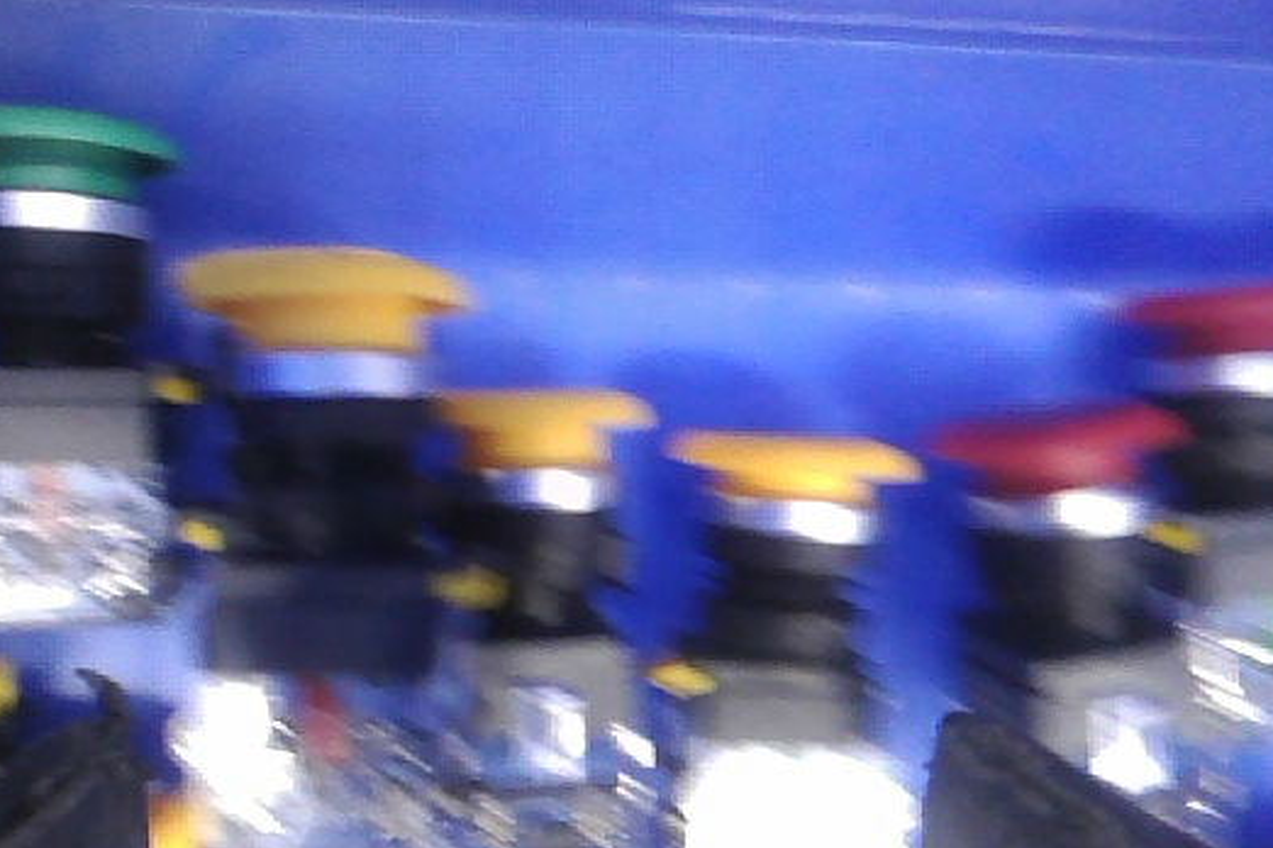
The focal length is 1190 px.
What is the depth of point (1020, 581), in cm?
20.4
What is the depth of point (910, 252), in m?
0.225
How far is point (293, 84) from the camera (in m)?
0.211
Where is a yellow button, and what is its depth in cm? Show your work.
Pixel: (293, 298)
Edges: (185, 294), (468, 304)
Size in pixels = sqrt((468 - 185)^2 + (304 - 294)^2) = 283 px
Physical size ≈ 3.9 cm
Depth = focal length * physical size / size in pixels = 1190 * 3.9 / 283 = 16.4 cm
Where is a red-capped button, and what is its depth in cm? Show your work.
Pixel: (1025, 456)
Edges: (1058, 411), (1067, 489)
Size in pixels = sqrt((1067 - 1058)^2 + (489 - 411)^2) = 79 px
Physical size ≈ 1.3 cm
Depth = focal length * physical size / size in pixels = 1190 * 1.3 / 79 = 19.6 cm
